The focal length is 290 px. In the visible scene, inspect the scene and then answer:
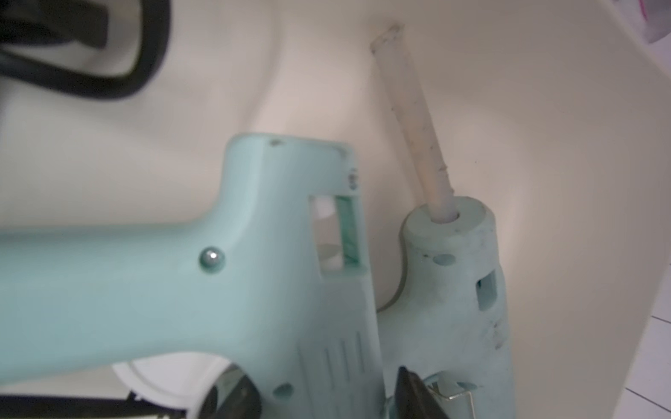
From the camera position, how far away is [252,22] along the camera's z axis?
0.097m

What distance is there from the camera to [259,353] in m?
0.077

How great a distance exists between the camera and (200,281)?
0.070 m

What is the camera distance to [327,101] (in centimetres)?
11.2

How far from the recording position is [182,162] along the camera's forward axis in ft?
0.315

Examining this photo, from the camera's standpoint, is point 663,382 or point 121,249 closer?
point 121,249

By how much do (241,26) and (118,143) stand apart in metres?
0.052

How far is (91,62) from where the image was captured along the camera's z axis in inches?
3.17

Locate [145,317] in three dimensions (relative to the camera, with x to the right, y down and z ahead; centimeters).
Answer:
(-4.6, 2.4, 6.7)

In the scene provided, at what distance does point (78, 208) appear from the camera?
0.086 m

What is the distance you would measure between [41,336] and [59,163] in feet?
0.152

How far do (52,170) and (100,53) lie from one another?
0.111ft

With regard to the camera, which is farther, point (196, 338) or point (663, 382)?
point (663, 382)

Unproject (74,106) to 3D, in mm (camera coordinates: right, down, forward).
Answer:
(-74, -27, 81)

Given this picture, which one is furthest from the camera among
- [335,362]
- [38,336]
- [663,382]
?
[663,382]

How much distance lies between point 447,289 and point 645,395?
356mm

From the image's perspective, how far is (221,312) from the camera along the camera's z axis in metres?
0.073

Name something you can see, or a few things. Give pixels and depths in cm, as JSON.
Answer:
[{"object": "teal glue gun", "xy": [242, 288], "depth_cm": 7.4}]
